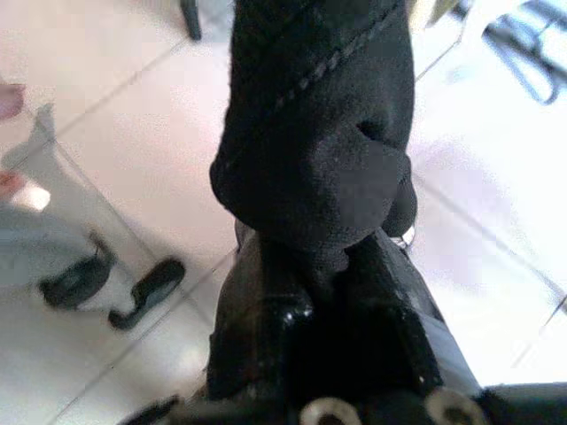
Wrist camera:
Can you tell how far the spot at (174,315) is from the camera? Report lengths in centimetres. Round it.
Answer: Around 70cm.
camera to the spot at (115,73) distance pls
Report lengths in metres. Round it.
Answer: 0.89m.
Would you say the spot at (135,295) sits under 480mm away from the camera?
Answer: No.
